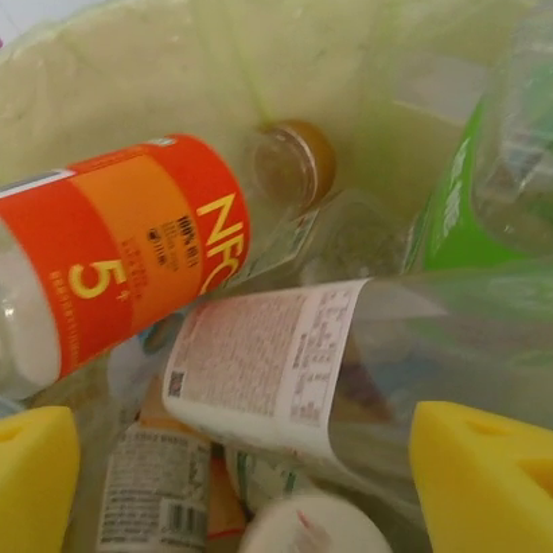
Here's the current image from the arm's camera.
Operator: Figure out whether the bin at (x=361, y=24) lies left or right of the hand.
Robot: right
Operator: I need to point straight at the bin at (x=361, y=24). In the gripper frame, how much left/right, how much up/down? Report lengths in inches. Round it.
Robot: right by 2 in, up by 2 in
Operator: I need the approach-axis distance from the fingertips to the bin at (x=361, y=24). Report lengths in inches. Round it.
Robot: roughly 6 in
